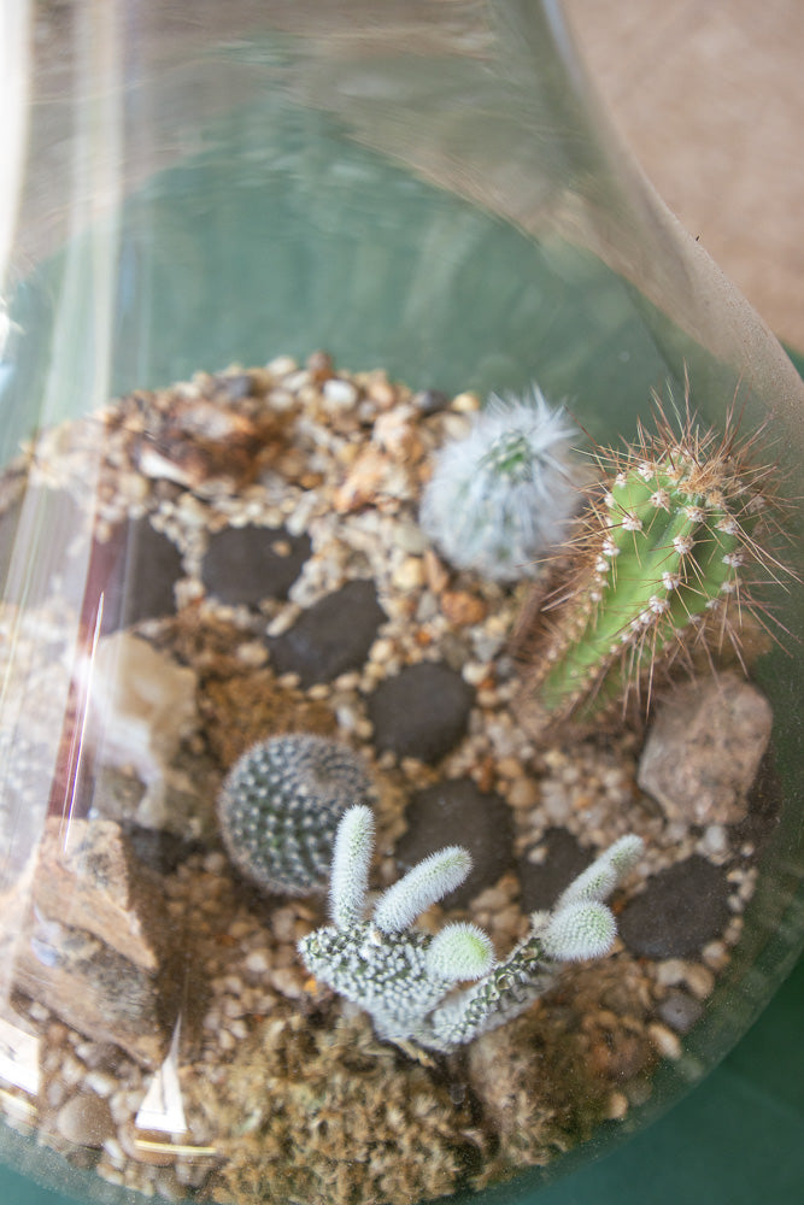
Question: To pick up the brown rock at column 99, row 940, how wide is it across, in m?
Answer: 0.031 m

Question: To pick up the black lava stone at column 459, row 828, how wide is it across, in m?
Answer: 0.026 m

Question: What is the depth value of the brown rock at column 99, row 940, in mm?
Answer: 272 mm

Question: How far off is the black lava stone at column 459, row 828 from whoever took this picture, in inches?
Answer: 12.1 in

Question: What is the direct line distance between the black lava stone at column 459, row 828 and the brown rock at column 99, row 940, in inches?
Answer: 3.2 in

